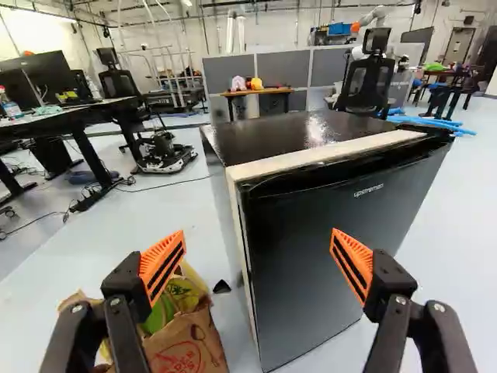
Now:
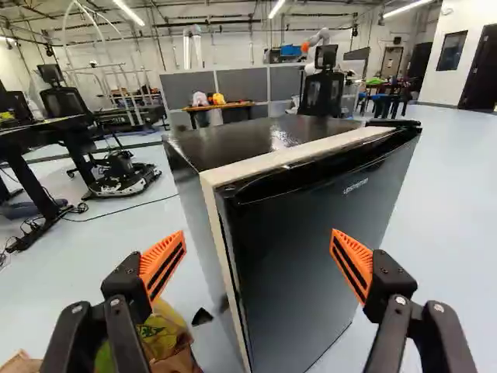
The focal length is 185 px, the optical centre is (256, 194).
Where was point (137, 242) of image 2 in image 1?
[173, 215]
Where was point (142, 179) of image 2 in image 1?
[180, 160]
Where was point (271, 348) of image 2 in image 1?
[276, 321]
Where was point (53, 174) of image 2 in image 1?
[109, 148]
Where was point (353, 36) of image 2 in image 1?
[415, 13]
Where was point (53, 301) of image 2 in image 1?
[104, 255]
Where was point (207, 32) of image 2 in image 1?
[252, 10]
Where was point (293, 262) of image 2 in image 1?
[300, 250]
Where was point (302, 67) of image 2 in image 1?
[349, 50]
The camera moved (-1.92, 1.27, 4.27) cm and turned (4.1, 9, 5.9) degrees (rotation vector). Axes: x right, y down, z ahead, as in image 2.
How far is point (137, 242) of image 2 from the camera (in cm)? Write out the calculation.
In image 1: (173, 215)
Lens distortion: small
With the camera's turn undone = (173, 215) rotated by (-4.1, -9, -5.9) degrees = (137, 242)
Shift in x = 137 − 137 = 0 px, too small to triangulate
Depth ≈ 126.5 cm
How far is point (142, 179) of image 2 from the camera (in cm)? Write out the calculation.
In image 1: (180, 160)
Lens distortion: small
With the camera's turn undone = (180, 160) rotated by (-4.1, -9, -5.9) degrees = (142, 181)
Shift in y = 181 − 179 = 2 px, too small to triangulate
Depth ≈ 192.4 cm
